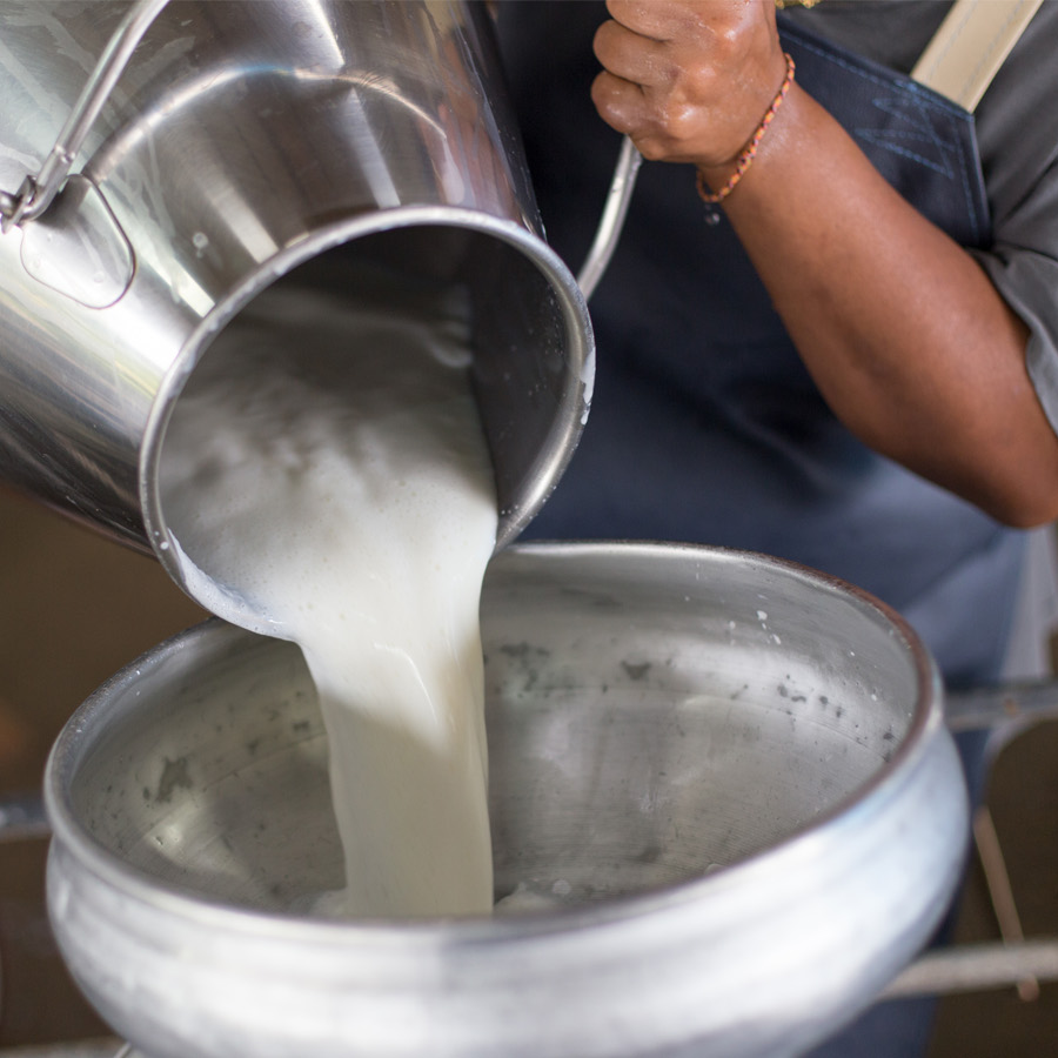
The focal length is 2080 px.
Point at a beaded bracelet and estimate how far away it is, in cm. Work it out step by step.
Pixel: (748, 148)
Edge pixels: (709, 222), (795, 61)
Apparent span = √((795 − 709)² + (222 − 61)²) = 183 px
Actual span ≈ 6.2 cm
Depth = focal length × actual span ÷ apparent span = 2080 × 6.2 ÷ 183 = 70.5 cm
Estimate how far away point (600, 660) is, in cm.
68.3
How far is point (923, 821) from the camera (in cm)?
52.5
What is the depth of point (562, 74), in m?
0.828
